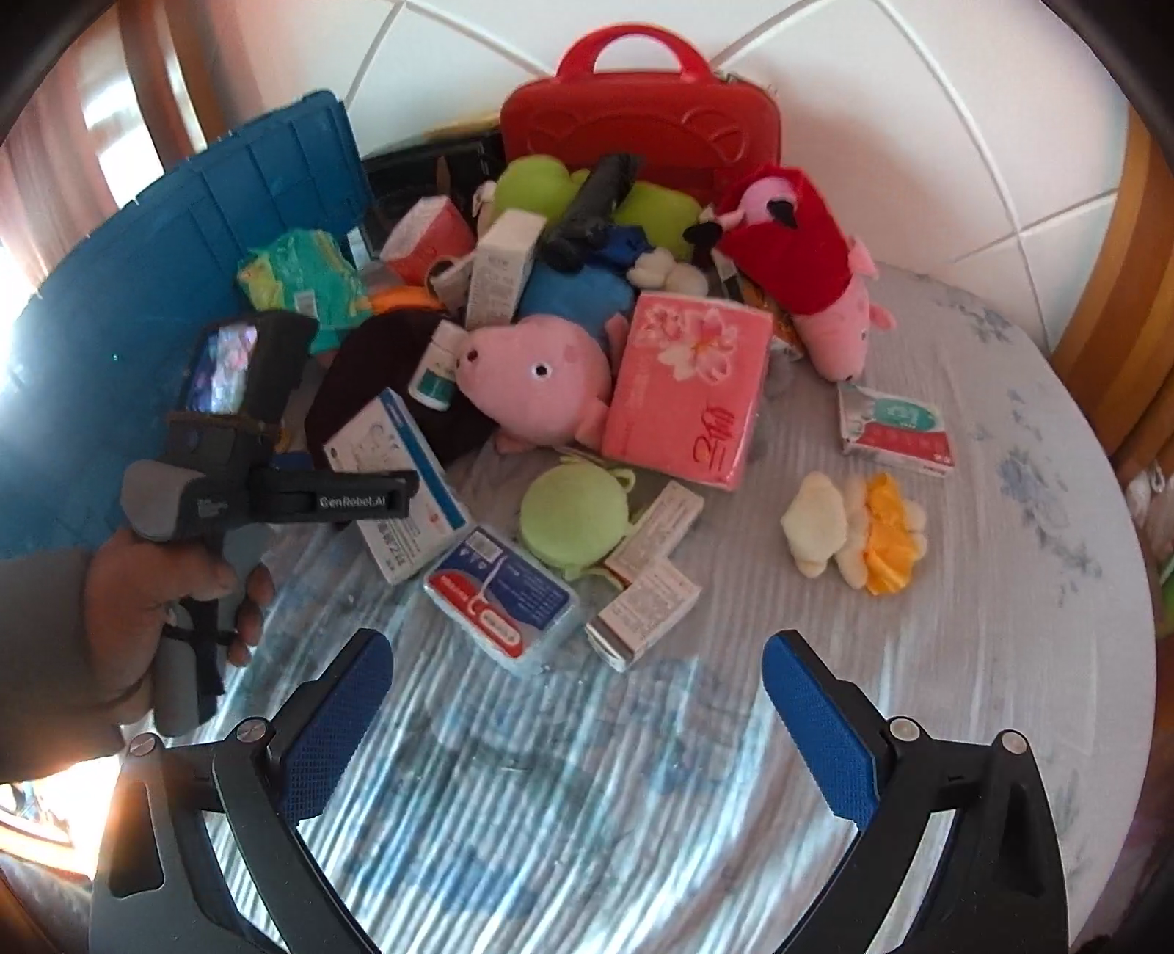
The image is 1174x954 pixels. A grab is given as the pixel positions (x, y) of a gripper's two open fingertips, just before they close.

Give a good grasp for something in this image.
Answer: [[610, 593], [674, 652]]

